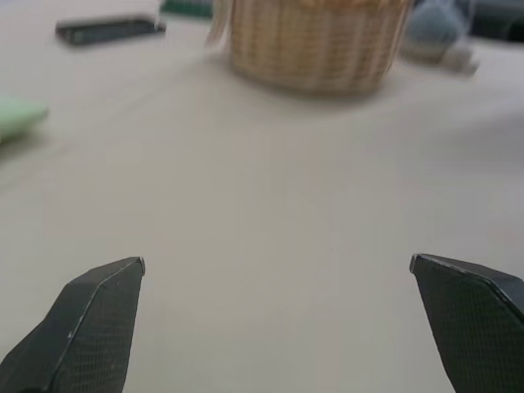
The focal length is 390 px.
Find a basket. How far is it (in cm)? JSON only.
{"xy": [318, 45], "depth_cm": 39.7}
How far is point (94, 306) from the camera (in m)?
0.070
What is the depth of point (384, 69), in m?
0.430
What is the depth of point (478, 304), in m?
0.075
